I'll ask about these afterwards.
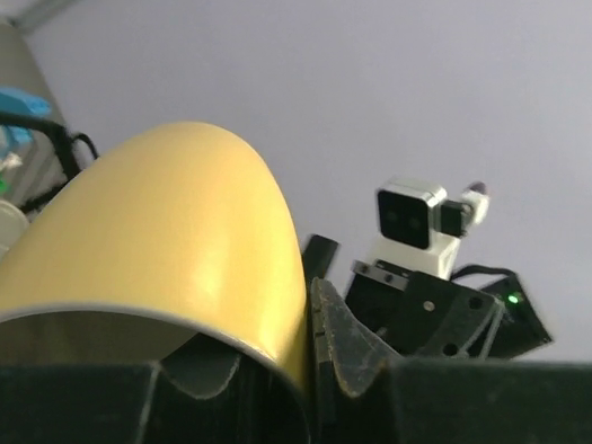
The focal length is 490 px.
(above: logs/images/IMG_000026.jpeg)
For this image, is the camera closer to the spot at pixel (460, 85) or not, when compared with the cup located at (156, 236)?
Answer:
no
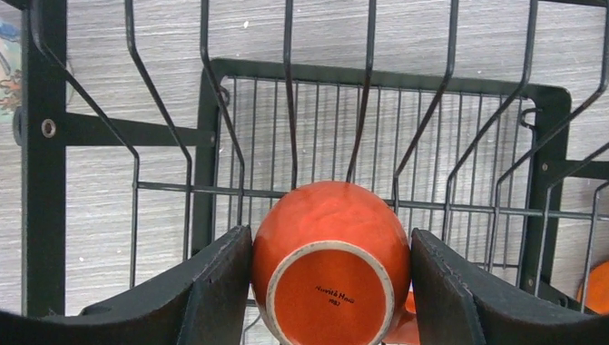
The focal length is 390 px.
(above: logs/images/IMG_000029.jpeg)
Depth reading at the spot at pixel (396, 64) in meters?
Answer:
approximately 0.356 m
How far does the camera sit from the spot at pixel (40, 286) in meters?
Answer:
approximately 0.130 m
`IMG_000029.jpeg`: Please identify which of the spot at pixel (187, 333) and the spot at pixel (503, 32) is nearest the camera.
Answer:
the spot at pixel (187, 333)
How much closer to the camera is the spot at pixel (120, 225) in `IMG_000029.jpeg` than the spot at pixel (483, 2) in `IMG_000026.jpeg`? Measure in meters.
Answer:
0.353 m
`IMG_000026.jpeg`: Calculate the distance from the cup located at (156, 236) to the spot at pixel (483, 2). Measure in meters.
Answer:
approximately 0.782 m
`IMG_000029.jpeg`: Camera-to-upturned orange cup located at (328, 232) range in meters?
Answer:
approximately 0.119 m
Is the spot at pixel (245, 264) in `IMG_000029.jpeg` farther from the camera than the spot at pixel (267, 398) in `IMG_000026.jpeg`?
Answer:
yes
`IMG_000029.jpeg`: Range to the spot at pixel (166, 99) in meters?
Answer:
approximately 0.370 m
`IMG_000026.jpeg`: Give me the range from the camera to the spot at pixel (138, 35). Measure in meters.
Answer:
approximately 0.842 m
